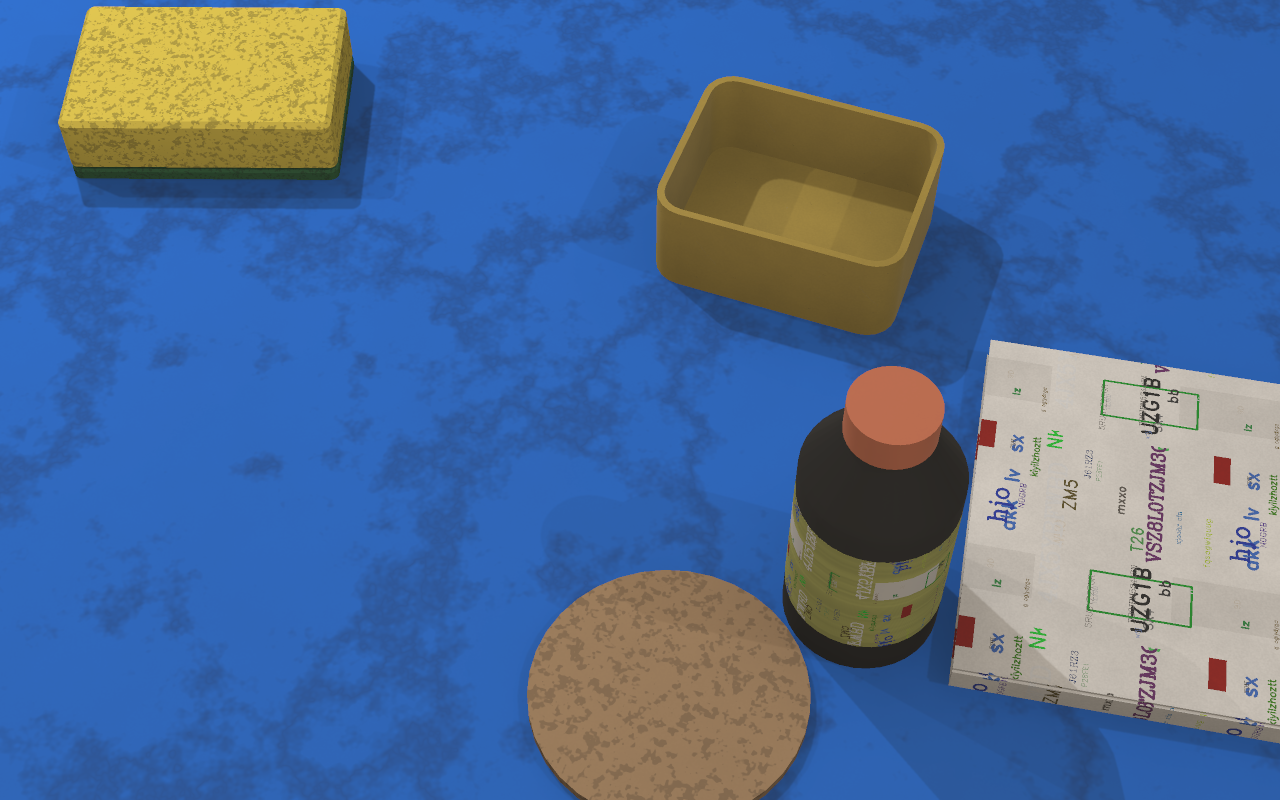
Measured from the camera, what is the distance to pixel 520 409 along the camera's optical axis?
72.8cm

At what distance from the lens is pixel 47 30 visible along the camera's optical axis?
851 millimetres

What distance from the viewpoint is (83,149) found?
783mm

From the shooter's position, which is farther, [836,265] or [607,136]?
[607,136]

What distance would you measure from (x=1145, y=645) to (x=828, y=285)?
180mm

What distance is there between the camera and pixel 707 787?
0.631 metres

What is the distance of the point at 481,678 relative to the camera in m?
0.660

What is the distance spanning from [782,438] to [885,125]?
139 mm

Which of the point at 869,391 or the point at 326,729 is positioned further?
the point at 326,729

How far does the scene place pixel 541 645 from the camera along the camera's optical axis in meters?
0.663

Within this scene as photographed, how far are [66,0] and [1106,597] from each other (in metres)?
0.524

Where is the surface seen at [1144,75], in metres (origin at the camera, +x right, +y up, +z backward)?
(0.219, 0.141, -0.836)

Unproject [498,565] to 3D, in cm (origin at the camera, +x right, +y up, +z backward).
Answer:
(-5.0, -5.9, -68.7)

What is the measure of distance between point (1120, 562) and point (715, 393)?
0.532 ft

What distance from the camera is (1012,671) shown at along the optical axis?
65.0 centimetres

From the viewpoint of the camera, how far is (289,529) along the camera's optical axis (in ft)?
2.283

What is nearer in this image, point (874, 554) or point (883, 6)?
point (874, 554)

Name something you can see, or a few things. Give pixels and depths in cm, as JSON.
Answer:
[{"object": "sponge", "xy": [209, 93], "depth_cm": 78.2}, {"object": "coaster", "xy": [668, 691], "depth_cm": 65.2}]
